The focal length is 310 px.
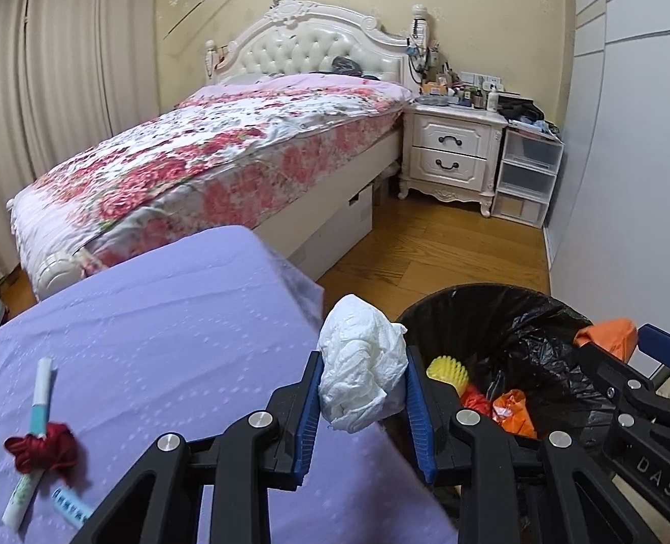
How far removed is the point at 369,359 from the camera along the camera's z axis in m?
0.099

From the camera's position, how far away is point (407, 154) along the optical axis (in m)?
1.569

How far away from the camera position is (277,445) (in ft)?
0.227

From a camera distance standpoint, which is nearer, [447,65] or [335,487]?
[335,487]

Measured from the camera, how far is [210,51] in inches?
82.04

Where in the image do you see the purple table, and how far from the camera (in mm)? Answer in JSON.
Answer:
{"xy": [155, 327], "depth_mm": 214}

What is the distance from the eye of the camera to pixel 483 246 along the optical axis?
1.348 meters

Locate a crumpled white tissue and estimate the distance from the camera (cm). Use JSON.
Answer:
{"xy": [361, 363], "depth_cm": 9.7}

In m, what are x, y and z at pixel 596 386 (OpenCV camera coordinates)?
(0.119, 0.052, 0.098)

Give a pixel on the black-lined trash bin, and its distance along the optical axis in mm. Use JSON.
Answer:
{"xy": [552, 342], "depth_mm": 297}

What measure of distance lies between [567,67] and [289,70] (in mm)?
1834

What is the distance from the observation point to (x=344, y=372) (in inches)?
3.80

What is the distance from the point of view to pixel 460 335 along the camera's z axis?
1.144ft

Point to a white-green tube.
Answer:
[37,413]

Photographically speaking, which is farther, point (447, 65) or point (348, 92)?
point (447, 65)

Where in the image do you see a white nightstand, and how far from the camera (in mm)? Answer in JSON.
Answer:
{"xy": [454, 150], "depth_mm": 1428}

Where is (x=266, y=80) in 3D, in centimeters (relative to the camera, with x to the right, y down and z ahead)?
(-49.5, -129.7, 179.6)

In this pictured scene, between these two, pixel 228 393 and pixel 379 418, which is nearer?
pixel 379 418

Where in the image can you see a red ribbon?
(44,455)

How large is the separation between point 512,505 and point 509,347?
13.83 inches

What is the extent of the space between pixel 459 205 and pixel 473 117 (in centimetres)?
53.7

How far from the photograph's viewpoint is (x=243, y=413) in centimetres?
15.6

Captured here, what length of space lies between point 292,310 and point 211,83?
2869 mm
